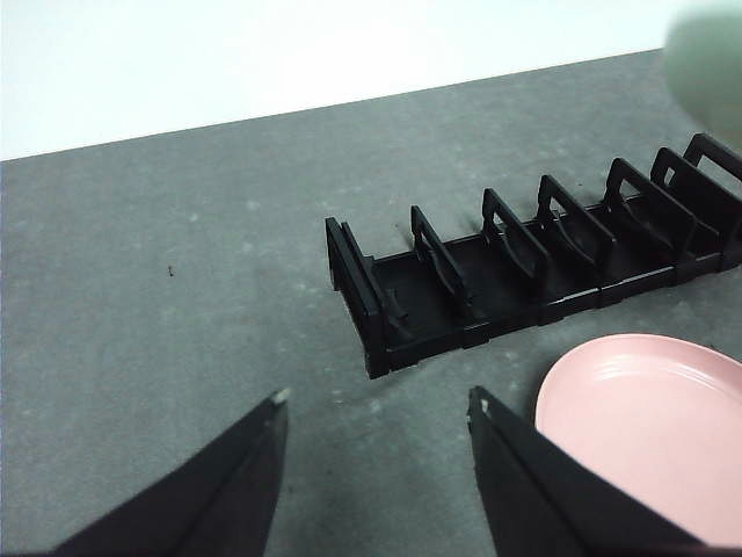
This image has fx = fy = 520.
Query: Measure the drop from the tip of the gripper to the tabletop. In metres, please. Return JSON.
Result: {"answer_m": 0.251}
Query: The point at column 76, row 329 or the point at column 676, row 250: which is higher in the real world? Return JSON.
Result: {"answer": "point at column 676, row 250"}
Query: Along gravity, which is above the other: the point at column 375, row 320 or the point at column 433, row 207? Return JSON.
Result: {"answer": "point at column 375, row 320"}
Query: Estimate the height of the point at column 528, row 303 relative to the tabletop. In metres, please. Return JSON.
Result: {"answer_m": 0.019}
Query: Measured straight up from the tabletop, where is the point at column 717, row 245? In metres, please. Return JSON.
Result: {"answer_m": 0.028}
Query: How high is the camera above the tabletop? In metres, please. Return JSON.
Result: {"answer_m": 0.360}
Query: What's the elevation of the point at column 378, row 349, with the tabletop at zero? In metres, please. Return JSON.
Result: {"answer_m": 0.030}
